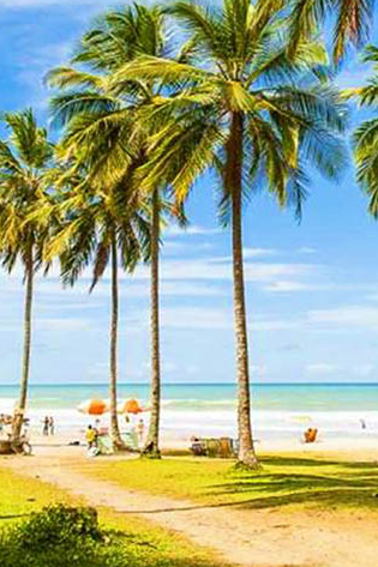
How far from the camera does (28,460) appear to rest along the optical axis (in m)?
22.4

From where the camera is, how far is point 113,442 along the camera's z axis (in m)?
25.8

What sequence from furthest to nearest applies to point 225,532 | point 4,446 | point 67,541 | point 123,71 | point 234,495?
point 4,446 > point 123,71 > point 234,495 > point 225,532 > point 67,541

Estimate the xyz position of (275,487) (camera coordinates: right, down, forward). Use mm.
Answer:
(1590, 3704, 14001)

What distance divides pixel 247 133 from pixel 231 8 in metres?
2.89

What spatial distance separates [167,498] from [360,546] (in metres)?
5.05

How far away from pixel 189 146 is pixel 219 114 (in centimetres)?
105

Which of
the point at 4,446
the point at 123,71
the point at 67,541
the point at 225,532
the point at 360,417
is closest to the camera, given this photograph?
the point at 67,541

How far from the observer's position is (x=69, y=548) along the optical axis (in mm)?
7929

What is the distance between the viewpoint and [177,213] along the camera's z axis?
2058 centimetres

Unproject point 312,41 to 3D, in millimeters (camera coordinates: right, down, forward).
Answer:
(2599, -5096, 15120)

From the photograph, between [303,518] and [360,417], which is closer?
[303,518]

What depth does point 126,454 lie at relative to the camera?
24.4 meters

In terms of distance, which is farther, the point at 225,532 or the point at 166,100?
the point at 166,100

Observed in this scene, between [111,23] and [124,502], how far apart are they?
44.2ft

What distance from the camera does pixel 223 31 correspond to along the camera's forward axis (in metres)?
16.6

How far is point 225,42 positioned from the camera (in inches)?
656

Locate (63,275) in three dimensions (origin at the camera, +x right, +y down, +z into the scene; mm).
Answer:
(-4648, -344, 27730)

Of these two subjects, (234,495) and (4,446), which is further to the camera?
(4,446)

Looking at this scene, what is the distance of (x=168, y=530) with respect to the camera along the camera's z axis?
9.96 metres

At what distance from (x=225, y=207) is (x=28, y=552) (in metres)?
11.4

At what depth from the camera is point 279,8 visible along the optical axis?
42.5ft

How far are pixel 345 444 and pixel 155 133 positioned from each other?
870 inches
